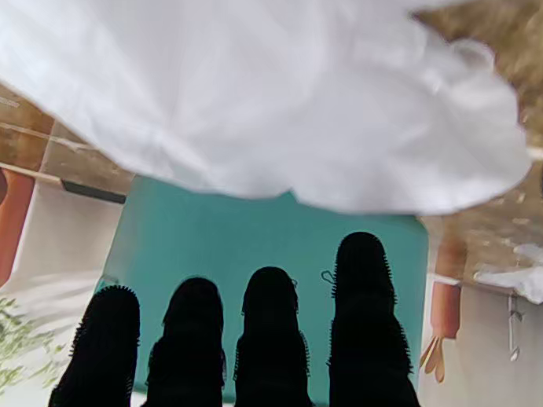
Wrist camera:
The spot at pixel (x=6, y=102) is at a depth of 273 mm.
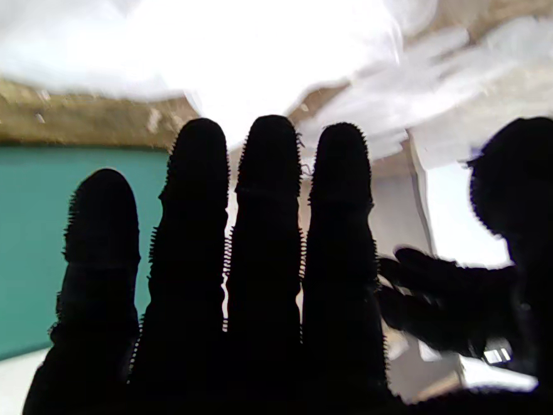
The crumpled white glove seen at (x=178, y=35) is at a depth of 154 mm.
